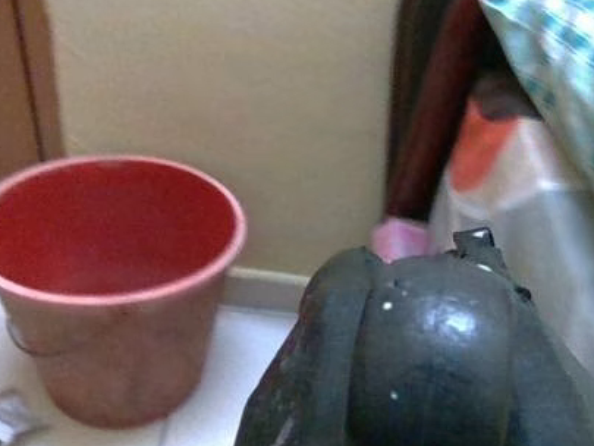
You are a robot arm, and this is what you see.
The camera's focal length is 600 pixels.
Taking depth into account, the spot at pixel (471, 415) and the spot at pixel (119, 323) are 71.2 centimetres apart.
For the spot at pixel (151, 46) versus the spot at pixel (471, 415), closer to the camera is the spot at pixel (471, 415).
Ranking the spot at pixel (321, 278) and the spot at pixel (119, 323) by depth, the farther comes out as the spot at pixel (119, 323).
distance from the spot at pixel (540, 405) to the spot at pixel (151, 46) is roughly 79.1 centimetres
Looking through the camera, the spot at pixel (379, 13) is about 71.8 centimetres away.
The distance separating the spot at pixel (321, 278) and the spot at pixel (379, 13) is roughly 69.7 centimetres.
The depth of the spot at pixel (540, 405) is 5.7 centimetres.
